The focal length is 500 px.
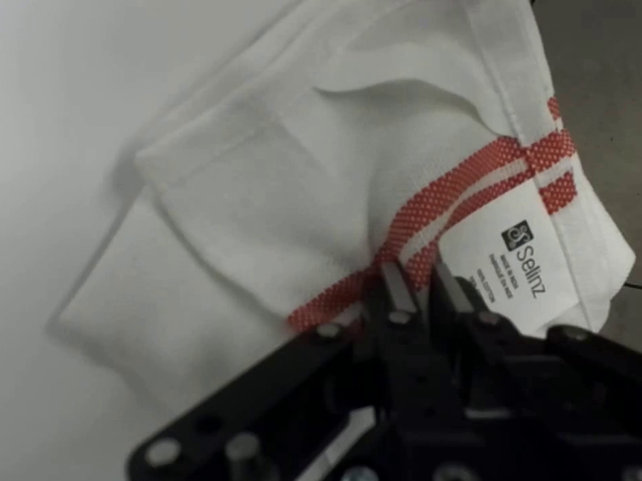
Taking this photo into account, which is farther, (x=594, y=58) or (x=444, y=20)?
(x=594, y=58)

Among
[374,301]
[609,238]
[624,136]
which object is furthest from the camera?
[624,136]

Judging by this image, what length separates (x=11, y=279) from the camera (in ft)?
0.538

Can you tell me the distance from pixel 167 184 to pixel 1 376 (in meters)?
0.082

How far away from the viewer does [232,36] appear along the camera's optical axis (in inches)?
7.00

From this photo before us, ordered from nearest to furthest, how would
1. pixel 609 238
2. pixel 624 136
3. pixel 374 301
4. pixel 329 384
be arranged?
pixel 329 384 → pixel 374 301 → pixel 609 238 → pixel 624 136

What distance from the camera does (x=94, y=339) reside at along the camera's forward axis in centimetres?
17.1

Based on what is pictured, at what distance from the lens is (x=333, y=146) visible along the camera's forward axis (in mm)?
175

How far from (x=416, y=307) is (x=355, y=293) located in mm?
40

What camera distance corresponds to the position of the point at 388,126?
0.176m

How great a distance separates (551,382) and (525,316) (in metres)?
0.085

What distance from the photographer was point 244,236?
6.90 inches

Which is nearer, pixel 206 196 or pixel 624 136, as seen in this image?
pixel 206 196

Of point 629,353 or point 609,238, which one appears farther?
point 609,238

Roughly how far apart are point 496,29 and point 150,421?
0.177m

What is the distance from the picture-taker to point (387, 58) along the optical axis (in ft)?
0.571

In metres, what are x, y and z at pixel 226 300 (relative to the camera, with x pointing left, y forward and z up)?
(0.033, 0.176, -0.021)

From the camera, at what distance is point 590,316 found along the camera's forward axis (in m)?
0.182

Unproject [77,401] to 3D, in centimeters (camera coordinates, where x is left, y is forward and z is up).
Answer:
(7.9, 16.3, -5.3)

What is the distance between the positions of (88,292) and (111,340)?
0.018m

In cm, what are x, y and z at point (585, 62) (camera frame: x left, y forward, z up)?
(-57.4, 108.9, 38.7)

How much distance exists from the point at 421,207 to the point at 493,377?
70 millimetres

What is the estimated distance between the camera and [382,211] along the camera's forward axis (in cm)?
17.1
